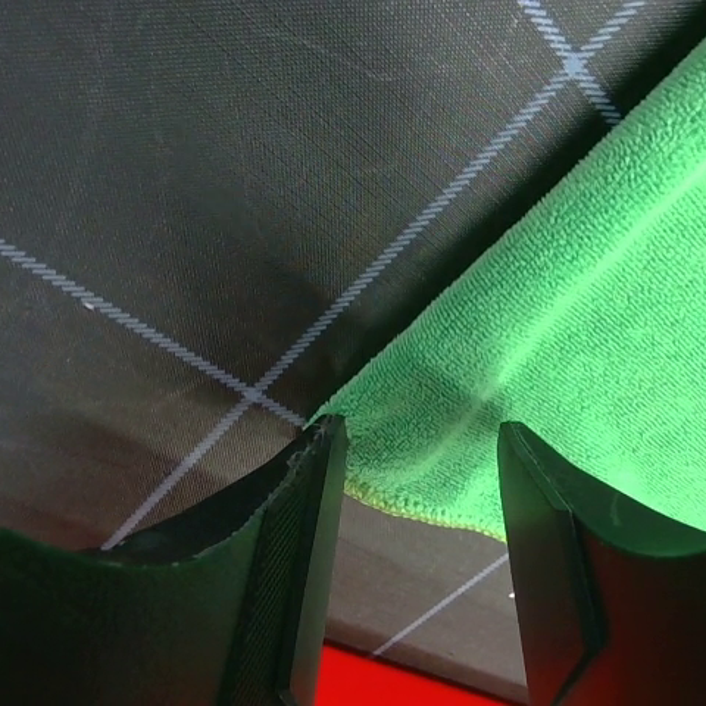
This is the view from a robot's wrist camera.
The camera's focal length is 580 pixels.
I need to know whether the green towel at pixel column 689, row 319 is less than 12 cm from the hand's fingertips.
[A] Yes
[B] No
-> [A] Yes
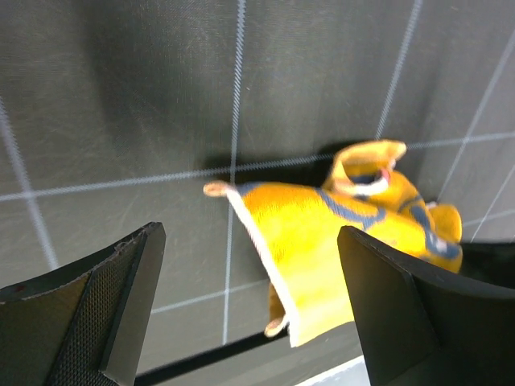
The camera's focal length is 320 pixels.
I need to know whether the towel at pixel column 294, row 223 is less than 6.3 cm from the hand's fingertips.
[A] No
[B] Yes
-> [B] Yes
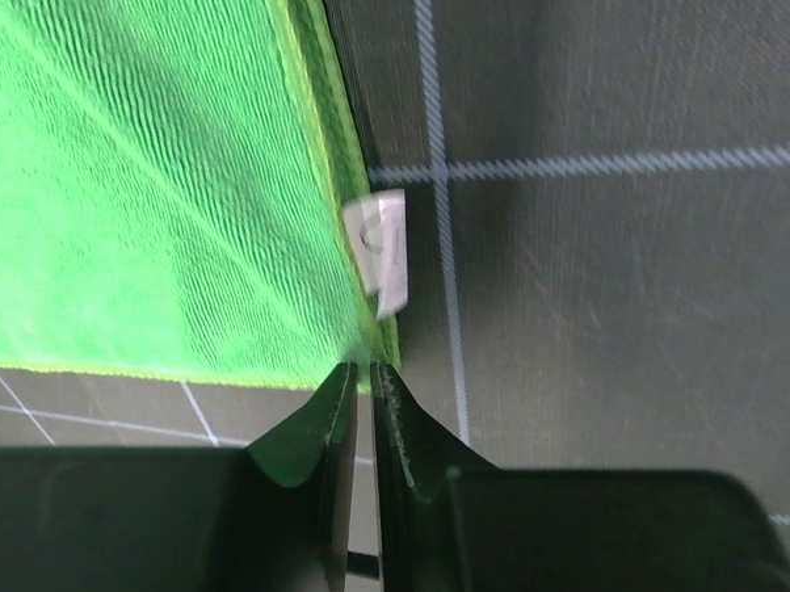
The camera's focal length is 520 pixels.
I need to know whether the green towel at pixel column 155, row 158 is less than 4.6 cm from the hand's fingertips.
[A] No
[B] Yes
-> [A] No
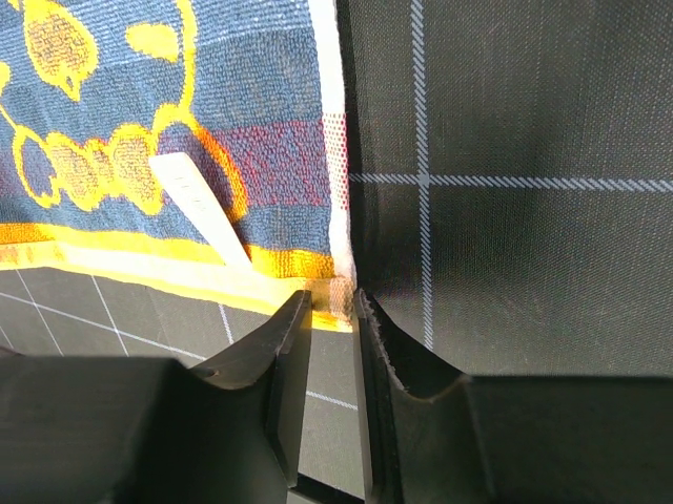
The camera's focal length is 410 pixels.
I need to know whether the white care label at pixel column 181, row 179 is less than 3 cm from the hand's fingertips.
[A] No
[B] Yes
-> [A] No
